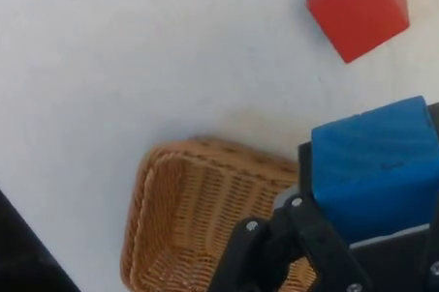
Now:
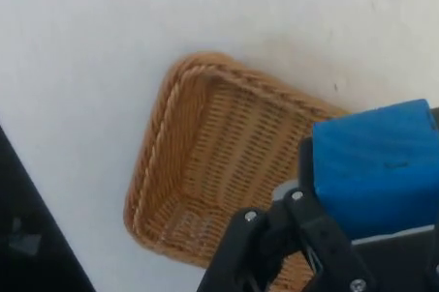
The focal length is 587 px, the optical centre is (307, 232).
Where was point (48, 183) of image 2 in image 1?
[55, 242]
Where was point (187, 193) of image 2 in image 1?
[177, 245]
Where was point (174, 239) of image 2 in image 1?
[169, 289]
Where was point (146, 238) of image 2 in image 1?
[143, 291]
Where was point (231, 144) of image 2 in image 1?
[210, 202]
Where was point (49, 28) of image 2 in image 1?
[38, 118]
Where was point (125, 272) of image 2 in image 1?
out of view
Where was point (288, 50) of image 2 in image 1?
[251, 122]
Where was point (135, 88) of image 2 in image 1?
[120, 161]
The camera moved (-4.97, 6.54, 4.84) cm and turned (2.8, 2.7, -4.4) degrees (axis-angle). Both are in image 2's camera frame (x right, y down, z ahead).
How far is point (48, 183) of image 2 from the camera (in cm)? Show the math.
Match in image 1: (55, 242)
Lens distortion: small
Without the rotation = (55, 242) rotated by (-2.8, -2.7, 4.4) degrees = (20, 250)
Disparity in y = 250 - 183 = 67 px
Pixels from centre = 250 - 232 = 18 px
Depth = (focal length · move down - pixels from centre · move ahead) / disparity = (587 · 6.54 - 18 · 4.84) / 67 = (3838.98 - 87.12) / 67 = 3751.86 / 67 = 56.0 cm
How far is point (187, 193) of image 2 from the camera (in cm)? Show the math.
Match in image 1: (177, 245)
Lens distortion: small
Without the rotation = (177, 245) rotated by (-2.8, -2.7, 4.4) degrees = (146, 263)
Disparity in y = 263 - 193 = 70 px
Pixels from centre = 263 - 232 = 31 px
Depth = (focal length · move down - pixels from centre · move ahead) / disparity = (587 · 6.54 - 31 · 4.84) / 70 = (3838.98 - 150.04) / 70 = 3688.94 / 70 = 52.7 cm
